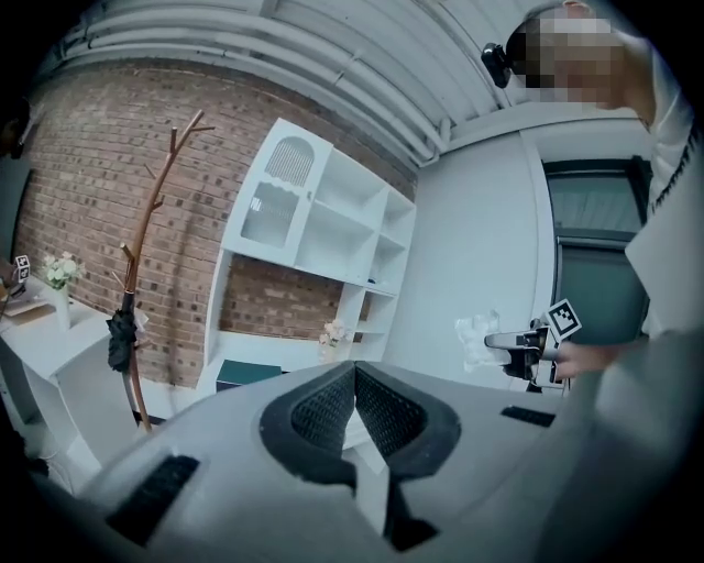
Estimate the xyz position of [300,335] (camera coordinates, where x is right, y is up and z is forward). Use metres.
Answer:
(-0.341, -0.362, 1.064)

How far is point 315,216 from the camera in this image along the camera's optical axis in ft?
2.869

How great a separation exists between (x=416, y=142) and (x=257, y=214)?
133.5 centimetres

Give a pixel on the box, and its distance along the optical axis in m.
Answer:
(249, 373), 0.528 m

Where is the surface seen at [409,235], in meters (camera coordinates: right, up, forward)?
(0.395, 0.316, 1.077)

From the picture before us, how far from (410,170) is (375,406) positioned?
194.7 centimetres

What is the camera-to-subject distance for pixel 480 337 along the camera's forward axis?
0.925ft

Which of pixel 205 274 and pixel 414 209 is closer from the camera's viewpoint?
pixel 205 274

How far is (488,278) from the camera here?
906 millimetres

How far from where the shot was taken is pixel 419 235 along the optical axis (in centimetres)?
141.5

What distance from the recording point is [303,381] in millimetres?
81

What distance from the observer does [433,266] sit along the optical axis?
1253mm

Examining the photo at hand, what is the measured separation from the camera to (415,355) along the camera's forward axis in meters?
1.204

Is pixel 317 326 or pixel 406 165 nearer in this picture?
pixel 317 326

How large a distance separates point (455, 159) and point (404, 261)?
120.2cm

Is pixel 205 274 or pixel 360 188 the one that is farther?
pixel 360 188

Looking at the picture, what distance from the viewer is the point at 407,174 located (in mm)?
1456

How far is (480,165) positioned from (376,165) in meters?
0.890
